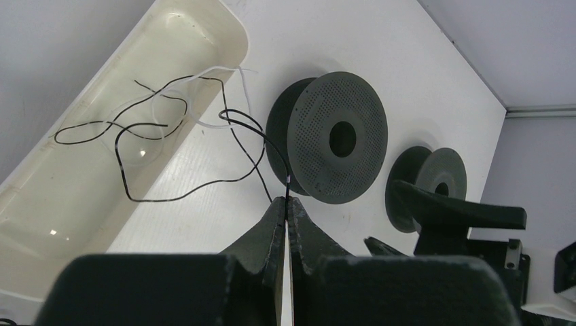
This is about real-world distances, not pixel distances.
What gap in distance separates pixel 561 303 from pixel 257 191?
1.162ft

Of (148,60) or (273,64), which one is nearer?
(148,60)

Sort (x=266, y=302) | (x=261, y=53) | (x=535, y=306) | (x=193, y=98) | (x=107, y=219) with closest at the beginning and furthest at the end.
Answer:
(x=266, y=302)
(x=535, y=306)
(x=107, y=219)
(x=193, y=98)
(x=261, y=53)

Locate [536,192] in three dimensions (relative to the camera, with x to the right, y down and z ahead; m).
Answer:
(0.671, 0.055, 0.777)

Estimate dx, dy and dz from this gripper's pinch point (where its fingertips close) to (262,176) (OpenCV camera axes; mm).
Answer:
(-39, -10, 307)

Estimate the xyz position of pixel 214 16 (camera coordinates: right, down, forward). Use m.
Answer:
(-0.086, -0.182, 0.340)

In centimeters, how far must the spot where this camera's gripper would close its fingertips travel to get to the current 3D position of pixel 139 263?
11.9

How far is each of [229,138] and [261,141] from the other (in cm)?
5.2

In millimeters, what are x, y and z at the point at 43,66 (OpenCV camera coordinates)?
(-257, -111, 305)

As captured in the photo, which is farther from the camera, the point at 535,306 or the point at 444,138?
the point at 444,138

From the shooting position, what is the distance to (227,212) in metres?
0.432

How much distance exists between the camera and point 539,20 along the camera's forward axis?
56.9 cm

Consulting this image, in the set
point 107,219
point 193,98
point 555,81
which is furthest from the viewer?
point 555,81

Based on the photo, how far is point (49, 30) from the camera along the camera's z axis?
1.000 feet

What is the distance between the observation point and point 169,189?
0.385 m

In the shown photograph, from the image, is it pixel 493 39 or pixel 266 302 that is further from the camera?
pixel 493 39

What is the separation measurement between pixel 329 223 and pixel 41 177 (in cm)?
41.7

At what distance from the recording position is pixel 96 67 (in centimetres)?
32.8

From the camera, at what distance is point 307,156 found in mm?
413

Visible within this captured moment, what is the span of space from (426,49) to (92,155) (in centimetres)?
66.2

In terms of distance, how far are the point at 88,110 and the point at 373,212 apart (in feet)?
1.660

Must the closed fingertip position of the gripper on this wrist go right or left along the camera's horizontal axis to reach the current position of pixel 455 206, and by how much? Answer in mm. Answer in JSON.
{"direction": "right", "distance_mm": 171}

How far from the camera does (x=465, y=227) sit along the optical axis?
300 millimetres

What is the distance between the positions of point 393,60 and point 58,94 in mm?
553

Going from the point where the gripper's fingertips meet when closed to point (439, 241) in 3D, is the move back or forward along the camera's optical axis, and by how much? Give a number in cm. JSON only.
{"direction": "forward", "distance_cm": 16.2}

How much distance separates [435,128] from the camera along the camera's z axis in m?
0.684

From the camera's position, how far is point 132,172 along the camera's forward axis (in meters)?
0.358
